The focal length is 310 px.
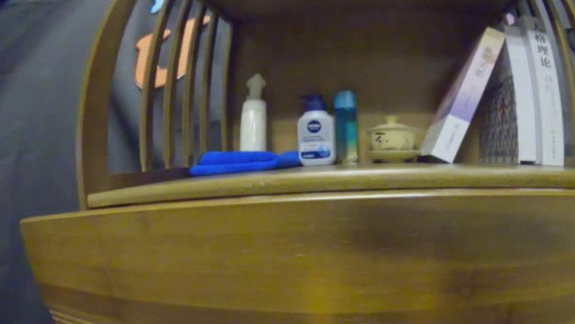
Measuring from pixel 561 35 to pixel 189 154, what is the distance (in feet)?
1.849

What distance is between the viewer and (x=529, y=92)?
1.012ft

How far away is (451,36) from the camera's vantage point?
492 mm

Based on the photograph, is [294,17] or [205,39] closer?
[205,39]

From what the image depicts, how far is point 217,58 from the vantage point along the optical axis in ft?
1.867

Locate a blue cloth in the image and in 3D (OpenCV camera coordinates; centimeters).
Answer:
(239, 161), at (-6.8, -0.3, 43.9)

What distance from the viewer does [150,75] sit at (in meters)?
0.362

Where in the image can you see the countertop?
(374, 180)

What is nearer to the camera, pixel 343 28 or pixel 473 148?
pixel 473 148

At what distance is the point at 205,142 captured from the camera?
20.02 inches

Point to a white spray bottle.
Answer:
[253,115]

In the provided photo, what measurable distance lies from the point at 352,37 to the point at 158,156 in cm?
40.8

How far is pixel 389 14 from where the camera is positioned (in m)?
0.524

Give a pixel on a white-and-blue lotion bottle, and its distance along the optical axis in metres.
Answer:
(315, 130), 0.514 metres

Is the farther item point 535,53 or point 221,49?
point 221,49

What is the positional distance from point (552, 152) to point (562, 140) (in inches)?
1.07

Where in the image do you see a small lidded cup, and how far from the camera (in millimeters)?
(392, 137), 444 millimeters

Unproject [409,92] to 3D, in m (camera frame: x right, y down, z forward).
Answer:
(0.205, -0.152, 0.514)

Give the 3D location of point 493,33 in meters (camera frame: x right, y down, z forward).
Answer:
(0.253, -0.227, 0.324)

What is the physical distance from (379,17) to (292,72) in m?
0.208

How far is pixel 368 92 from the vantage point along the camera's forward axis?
535 mm

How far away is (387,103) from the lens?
525mm
